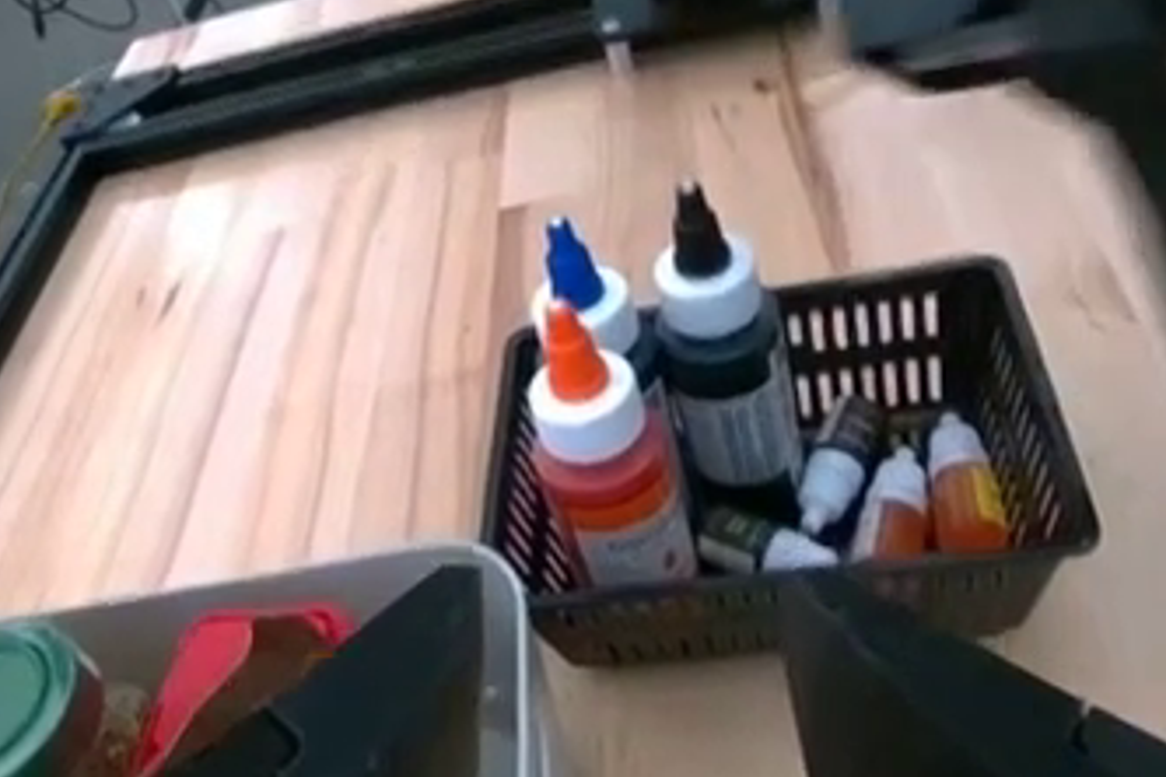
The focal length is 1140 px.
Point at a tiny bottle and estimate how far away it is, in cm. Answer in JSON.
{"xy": [891, 526], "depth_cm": 31.7}
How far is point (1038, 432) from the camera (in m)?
0.29
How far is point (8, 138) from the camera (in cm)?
284.4
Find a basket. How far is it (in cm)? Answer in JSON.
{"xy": [915, 337], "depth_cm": 35.1}
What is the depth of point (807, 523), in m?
0.34
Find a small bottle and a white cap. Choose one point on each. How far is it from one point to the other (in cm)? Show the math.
Small bottle: at (611, 477), depth: about 28.7 cm
White cap: at (712, 302), depth: about 29.6 cm
Gap in the image plane: about 5.3 cm
Depth gap = 29.6 - 28.7 = 0.9 cm
Total distance = sqrt(gap in the image plane^2 + depth gap^2) = sqrt(5.3^2 + 0.9^2) = 5.4 cm
